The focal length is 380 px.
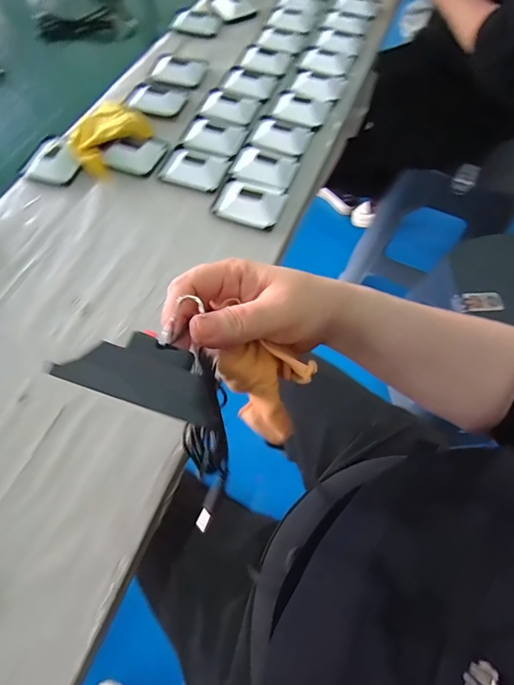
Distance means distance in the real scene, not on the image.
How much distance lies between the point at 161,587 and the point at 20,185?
50.3cm

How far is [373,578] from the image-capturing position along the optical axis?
21.0cm

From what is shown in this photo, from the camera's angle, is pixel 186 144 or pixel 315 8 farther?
pixel 315 8

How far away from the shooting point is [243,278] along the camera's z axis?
0.227m

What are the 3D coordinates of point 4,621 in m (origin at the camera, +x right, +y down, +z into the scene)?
(-0.187, 0.207, 0.283)

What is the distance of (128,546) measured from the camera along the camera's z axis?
0.309 m

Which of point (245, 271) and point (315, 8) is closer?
point (245, 271)

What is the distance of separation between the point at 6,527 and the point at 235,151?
1.593 feet

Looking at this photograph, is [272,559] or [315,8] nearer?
[272,559]

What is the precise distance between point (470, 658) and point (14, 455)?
0.343 meters

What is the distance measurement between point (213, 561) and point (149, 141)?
51.4 cm

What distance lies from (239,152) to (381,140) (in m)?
0.528

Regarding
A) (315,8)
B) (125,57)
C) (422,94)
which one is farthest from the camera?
(125,57)

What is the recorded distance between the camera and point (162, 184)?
47.9 cm

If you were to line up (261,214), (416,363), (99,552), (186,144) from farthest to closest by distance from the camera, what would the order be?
1. (186,144)
2. (261,214)
3. (99,552)
4. (416,363)

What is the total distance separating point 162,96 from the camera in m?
0.529

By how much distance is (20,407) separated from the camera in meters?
0.346

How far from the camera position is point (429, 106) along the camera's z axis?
810 mm

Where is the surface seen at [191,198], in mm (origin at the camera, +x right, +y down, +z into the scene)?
(-80, -175, 465)

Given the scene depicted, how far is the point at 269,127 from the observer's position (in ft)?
1.684

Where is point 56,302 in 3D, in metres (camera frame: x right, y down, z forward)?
(-0.206, -0.042, 0.392)

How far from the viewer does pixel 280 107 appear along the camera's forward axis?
1.831 feet

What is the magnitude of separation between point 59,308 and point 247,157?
29.8 cm
